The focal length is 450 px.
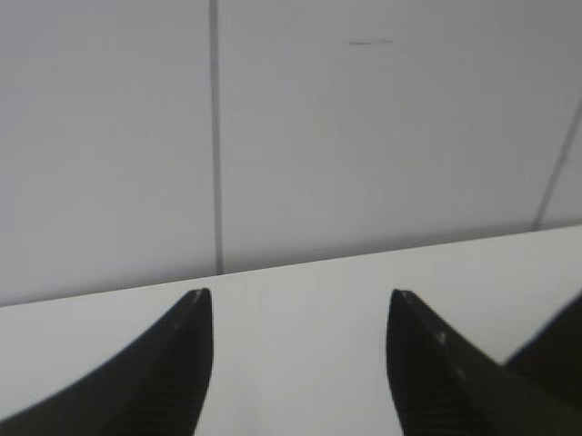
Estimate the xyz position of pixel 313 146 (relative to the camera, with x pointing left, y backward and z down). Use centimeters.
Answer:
(-2.2, -44.9, -5.7)

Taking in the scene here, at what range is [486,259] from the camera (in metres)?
0.502

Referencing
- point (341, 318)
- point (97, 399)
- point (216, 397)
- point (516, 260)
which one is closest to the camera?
point (97, 399)

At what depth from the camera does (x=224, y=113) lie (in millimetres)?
411

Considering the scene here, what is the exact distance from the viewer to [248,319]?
0.413m

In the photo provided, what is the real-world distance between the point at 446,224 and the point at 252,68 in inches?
11.85

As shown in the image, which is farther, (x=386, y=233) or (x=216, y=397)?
(x=386, y=233)

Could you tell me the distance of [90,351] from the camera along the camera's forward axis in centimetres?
37.8

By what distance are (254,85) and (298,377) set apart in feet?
0.829

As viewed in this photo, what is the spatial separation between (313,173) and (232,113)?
4.20 inches

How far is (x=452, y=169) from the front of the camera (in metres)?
0.503

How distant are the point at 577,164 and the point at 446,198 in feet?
0.561

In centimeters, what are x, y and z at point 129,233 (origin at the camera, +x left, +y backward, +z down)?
(16.1, -44.7, 3.1)

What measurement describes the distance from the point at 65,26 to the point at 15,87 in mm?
65

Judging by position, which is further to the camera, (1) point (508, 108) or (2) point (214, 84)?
(1) point (508, 108)

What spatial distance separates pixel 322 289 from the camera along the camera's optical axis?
45.0 cm

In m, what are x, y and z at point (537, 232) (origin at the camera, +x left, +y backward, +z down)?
(-0.303, -0.554, 0.036)

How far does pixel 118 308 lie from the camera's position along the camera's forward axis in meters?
0.423

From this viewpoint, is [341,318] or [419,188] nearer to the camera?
[341,318]

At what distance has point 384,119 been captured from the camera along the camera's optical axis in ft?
1.484

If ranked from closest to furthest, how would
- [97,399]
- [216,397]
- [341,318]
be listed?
[97,399], [216,397], [341,318]

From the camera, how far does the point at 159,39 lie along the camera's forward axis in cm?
36.8

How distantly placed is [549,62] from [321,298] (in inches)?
13.26
